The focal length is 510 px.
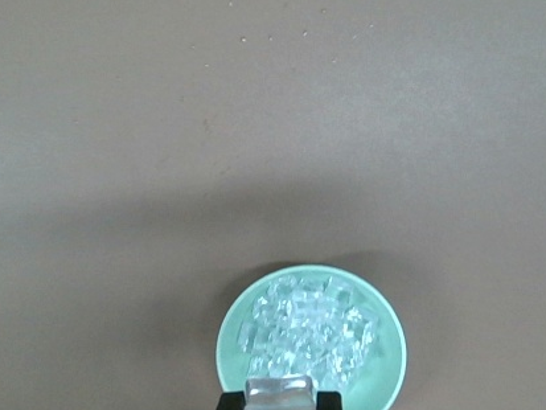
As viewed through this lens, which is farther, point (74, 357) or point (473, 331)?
point (74, 357)

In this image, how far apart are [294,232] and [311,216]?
0.018m

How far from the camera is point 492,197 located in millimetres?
384

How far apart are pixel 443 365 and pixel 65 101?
363mm

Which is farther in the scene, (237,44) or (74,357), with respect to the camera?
(74,357)

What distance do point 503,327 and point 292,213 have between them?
19.3cm

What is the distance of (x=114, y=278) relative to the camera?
0.417 m

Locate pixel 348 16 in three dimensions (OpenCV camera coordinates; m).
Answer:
(0.056, -0.138, 0.381)

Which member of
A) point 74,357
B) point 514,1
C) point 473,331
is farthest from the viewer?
point 74,357

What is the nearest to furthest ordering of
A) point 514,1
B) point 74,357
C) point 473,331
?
point 514,1
point 473,331
point 74,357

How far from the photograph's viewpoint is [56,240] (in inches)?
16.46

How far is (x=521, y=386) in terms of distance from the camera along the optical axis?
0.397m

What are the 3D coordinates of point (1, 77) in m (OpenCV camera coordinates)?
(-0.204, -0.096, 0.408)

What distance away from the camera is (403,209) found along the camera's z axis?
391 mm

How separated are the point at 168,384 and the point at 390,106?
0.286 metres

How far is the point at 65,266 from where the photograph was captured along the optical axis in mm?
420

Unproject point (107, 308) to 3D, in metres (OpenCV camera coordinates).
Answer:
(-0.133, 0.085, 0.421)

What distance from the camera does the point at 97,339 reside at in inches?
16.70

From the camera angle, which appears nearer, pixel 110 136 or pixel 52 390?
pixel 110 136

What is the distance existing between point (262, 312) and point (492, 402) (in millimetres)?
209

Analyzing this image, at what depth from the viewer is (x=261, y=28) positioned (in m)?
0.387

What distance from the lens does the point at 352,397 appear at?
38.1 centimetres

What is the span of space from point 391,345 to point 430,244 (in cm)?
8.6
